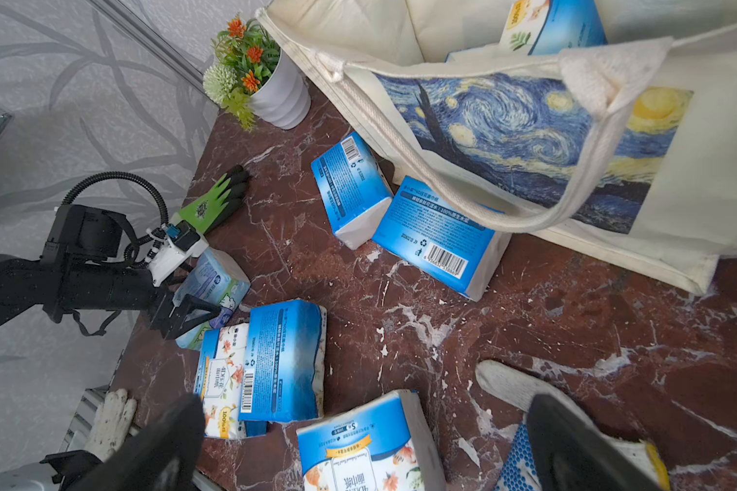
How far must the arm move sideways so the gripper is aligned with the barcode pack at (352, 184), in cm? A rough figure will do. Format: JSON Use signs: + is right.

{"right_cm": -2}

find the forward offset of the barcode pack at (352, 184) from the fingertips along the gripper's pointing direction
Use cm. A rough figure will do. Format: JSON

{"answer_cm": 36}

